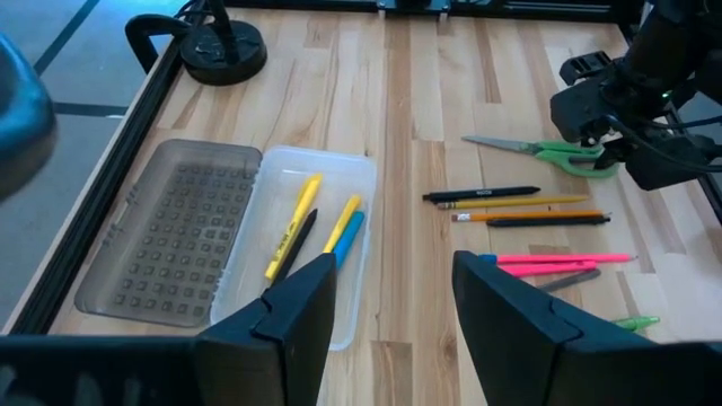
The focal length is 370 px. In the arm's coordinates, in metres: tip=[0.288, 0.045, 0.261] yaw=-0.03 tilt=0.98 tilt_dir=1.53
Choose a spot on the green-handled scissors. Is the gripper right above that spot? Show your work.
Green-handled scissors: pixel (562, 153)
Where the gripper would land: (374, 402)
Error right in the picture ≈ 0.248 m
Error up in the picture ≈ 0.282 m
Picture right, in the arm's axes = (cos(yaw), sin(yaw)) = (cos(-0.03), sin(-0.03)) = (1.000, -0.030)
Picture up, in the arm's axes = (-sin(yaw), cos(yaw)) = (0.030, 1.000)
Move = error right × picture right + error up × picture up = 0.248 × (1.000, -0.030) + 0.282 × (0.030, 1.000) = (0.256, 0.275) m
Target = tip + move = (0.288, 0.045) + (0.256, 0.275) = (0.544, 0.320) m
Distance to move = √(0.256² + 0.275²) = 0.376 m
Lined up (within 0.02 m)? 0.376 ≥ 0.02, so no
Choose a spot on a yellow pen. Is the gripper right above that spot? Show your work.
Yellow pen: pixel (307, 195)
Where the gripper would land: (374, 402)
Error right in the picture ≈ -0.075 m
Error up in the picture ≈ 0.214 m
Picture right, in the arm's axes = (cos(yaw), sin(yaw)) = (cos(-0.03), sin(-0.03)) = (1.000, -0.030)
Picture up, in the arm's axes = (-sin(yaw), cos(yaw)) = (0.030, 1.000)
Move = error right × picture right + error up × picture up = -0.075 × (1.000, -0.030) + 0.214 × (0.030, 1.000) = (-0.069, 0.216) m
Target = tip + move = (0.288, 0.045) + (-0.069, 0.216) = (0.219, 0.261) m
Distance to move = √((-0.069)² + 0.216²) = 0.227 m
Lined up (within 0.02 m)? 0.227 ≥ 0.02, so no
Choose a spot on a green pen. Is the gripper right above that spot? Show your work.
Green pen: pixel (635, 321)
Where the gripper would land: (374, 402)
Error right in the picture ≈ 0.263 m
Error up in the picture ≈ 0.070 m
Picture right, in the arm's axes = (cos(yaw), sin(yaw)) = (cos(-0.03), sin(-0.03)) = (1.000, -0.030)
Picture up, in the arm's axes = (-sin(yaw), cos(yaw)) = (0.030, 1.000)
Move = error right × picture right + error up × picture up = 0.263 × (1.000, -0.030) + 0.070 × (0.030, 1.000) = (0.265, 0.062) m
Target = tip + move = (0.288, 0.045) + (0.265, 0.062) = (0.553, 0.107) m
Distance to move = √(0.265² + 0.062²) = 0.272 m
Lined up (within 0.02 m)? 0.272 ≥ 0.02, so no
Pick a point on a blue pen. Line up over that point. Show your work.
Blue pen: pixel (357, 214)
Where the gripper would land: (374, 402)
Error right in the picture ≈ -0.017 m
Error up in the picture ≈ 0.189 m
Picture right, in the arm's axes = (cos(yaw), sin(yaw)) = (cos(-0.03), sin(-0.03)) = (1.000, -0.030)
Picture up, in the arm's axes = (-sin(yaw), cos(yaw)) = (0.030, 1.000)
Move = error right × picture right + error up × picture up = -0.017 × (1.000, -0.030) + 0.189 × (0.030, 1.000) = (-0.011, 0.190) m
Target = tip + move = (0.288, 0.045) + (-0.011, 0.190) = (0.277, 0.235) m
Distance to move = √((-0.011)² + 0.190²) = 0.190 m
Lined up before the move (within 0.02 m)? 0.190 ≥ 0.02, so no
